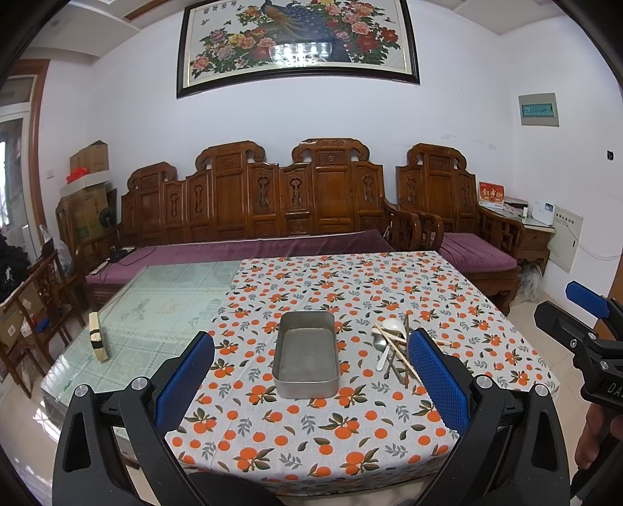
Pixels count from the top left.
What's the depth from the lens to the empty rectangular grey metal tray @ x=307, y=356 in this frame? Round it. 49cm
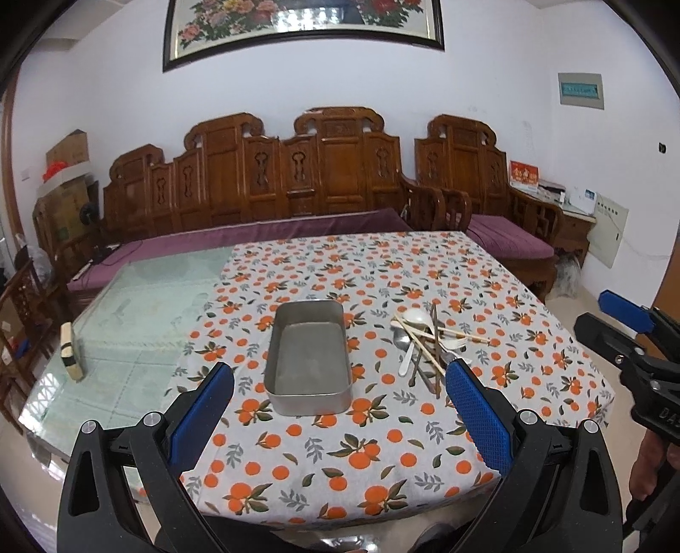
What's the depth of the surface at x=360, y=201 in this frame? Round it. 146cm
